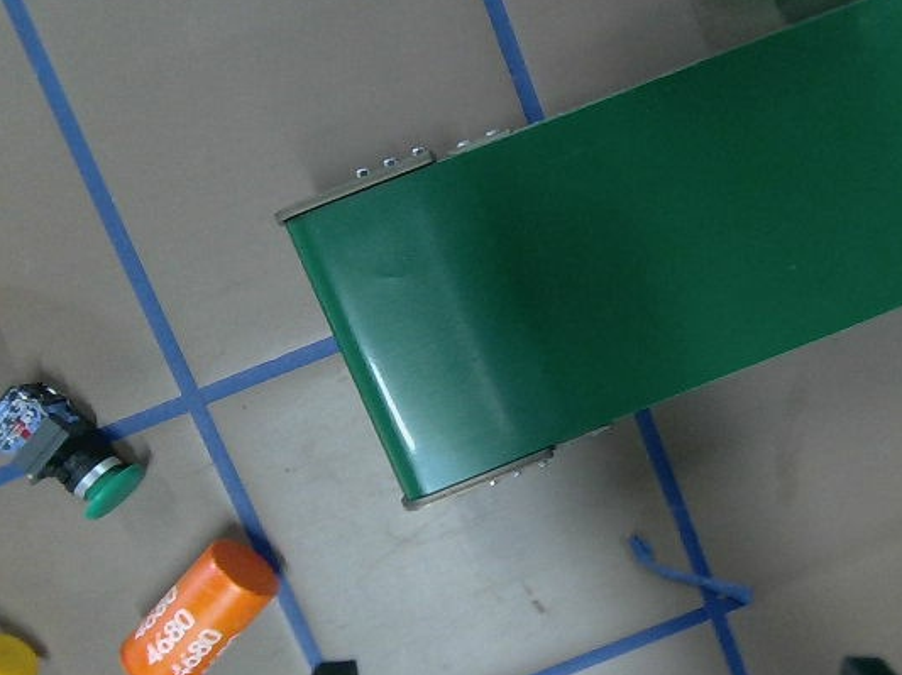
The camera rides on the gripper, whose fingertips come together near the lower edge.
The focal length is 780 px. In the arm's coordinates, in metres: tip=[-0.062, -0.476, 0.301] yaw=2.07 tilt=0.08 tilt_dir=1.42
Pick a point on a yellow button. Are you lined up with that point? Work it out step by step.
Yellow button: at (17, 662)
Where the gripper would land: (539, 430)
Offset right in the image: about -0.301 m
Offset up in the image: about -0.142 m
Image right, in the arm's axes = (cos(yaw), sin(yaw)) = (cos(2.07), sin(2.07)) = (-0.479, 0.878)
Image up, in the arm's axes = (-sin(yaw), cos(yaw)) = (-0.878, -0.479)
Move = offset right * image right + offset up * image up = -0.301 * (-0.479, 0.878) + (-0.142) * (-0.878, -0.479) = (0.269, -0.196) m
Target = tip + move = (-0.062, -0.476) + (0.269, -0.196) = (0.207, -0.672) m
Length of the move = sqrt(0.269^2 + (-0.196)^2) = 0.333 m
Lined up (within 0.02 m)? 0.333 >= 0.02, so no
